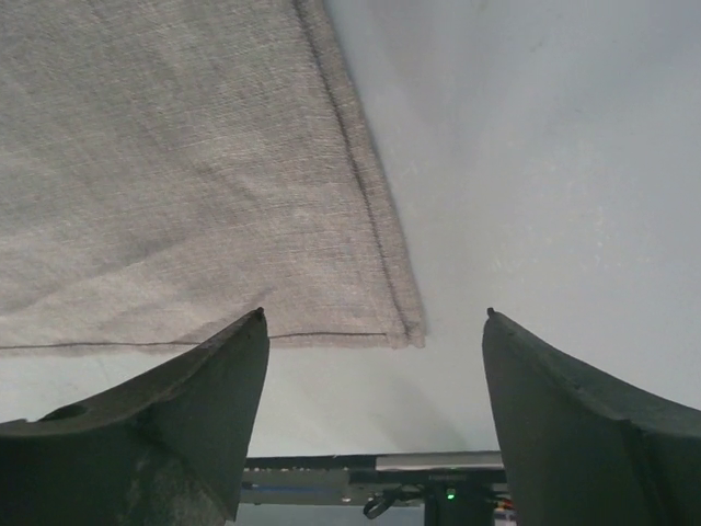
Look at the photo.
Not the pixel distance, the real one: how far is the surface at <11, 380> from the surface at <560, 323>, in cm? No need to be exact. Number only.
40
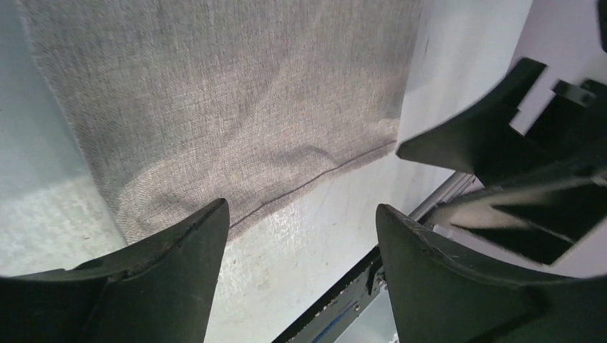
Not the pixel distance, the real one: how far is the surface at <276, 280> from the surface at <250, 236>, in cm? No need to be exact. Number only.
8
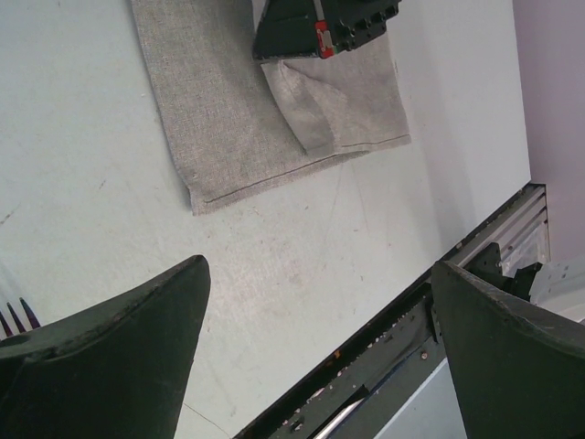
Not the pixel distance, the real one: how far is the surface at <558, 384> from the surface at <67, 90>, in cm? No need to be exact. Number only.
31
